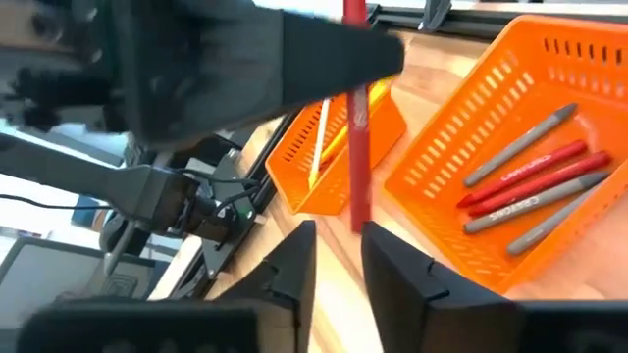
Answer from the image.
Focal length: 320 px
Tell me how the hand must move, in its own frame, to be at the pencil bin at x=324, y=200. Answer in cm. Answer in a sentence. The hand-frame displacement from the fingertips to the pencil bin at x=324, y=200 is 0.2 cm right, 8.0 cm down and 20.0 cm forward.
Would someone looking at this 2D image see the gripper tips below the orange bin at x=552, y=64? Yep.
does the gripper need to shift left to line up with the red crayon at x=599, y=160 nope
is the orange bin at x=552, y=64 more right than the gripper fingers yep
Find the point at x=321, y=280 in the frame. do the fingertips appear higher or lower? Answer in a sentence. In the frame, the fingertips appear higher than the point at x=321, y=280.
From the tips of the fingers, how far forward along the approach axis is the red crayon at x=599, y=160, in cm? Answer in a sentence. Only counting the approach direction, the red crayon at x=599, y=160 is forward of the fingertip plane by 8.6 cm.
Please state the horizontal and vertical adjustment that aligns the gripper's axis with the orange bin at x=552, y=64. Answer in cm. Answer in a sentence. The in-plane displacement from the gripper axis to the orange bin at x=552, y=64 amounts to 15.7 cm right and 5.3 cm up.
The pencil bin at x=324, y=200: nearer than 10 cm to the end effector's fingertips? nope
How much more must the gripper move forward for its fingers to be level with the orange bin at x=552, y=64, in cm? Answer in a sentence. Measured along the approach axis, the fingertips are short of the orange bin at x=552, y=64 by 13.8 cm.
